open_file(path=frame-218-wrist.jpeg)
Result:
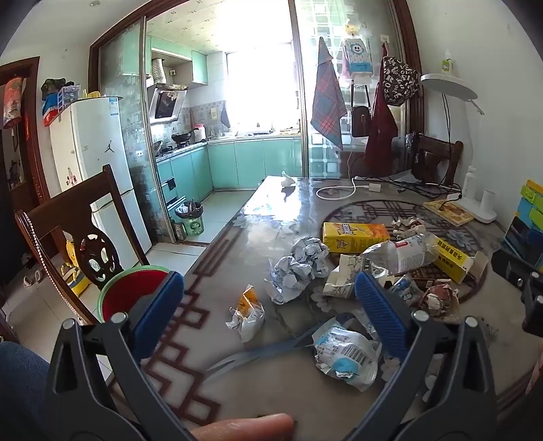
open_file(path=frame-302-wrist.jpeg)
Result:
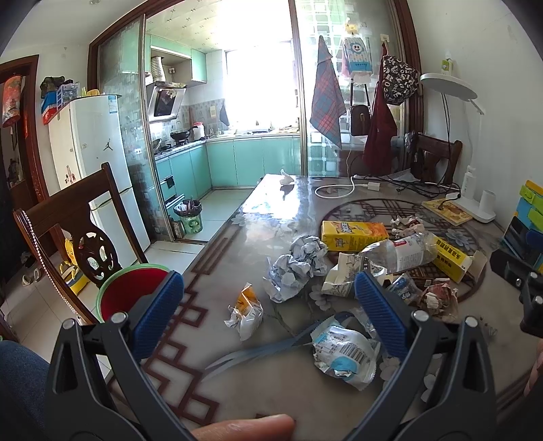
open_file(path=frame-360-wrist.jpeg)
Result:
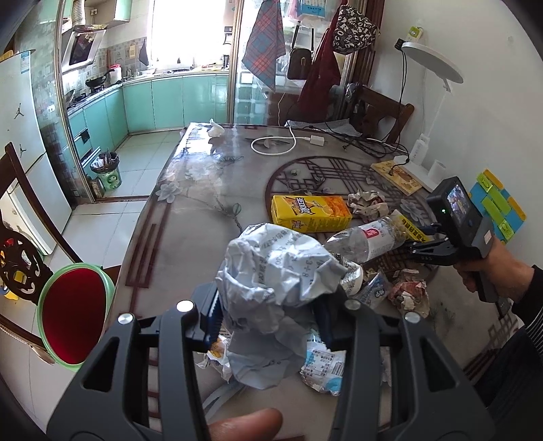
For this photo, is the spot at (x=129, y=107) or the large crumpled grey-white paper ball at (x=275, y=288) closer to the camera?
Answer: The large crumpled grey-white paper ball at (x=275, y=288)
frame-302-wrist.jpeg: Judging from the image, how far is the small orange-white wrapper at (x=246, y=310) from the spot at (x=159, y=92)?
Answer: 276 centimetres
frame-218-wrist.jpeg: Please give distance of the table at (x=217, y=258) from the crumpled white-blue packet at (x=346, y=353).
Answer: 30 centimetres
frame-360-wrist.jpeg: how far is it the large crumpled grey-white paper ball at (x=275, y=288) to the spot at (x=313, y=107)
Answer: 118 centimetres
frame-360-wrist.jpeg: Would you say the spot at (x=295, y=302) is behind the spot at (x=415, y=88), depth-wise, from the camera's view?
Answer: Nope
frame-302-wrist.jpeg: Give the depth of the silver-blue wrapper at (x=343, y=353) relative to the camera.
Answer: 17 centimetres
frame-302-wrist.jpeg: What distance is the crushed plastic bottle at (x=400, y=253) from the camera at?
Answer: 28 centimetres
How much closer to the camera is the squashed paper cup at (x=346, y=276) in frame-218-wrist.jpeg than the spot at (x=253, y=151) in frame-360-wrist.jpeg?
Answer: 25 centimetres
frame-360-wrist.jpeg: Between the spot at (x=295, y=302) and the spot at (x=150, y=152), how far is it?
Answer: 238 centimetres
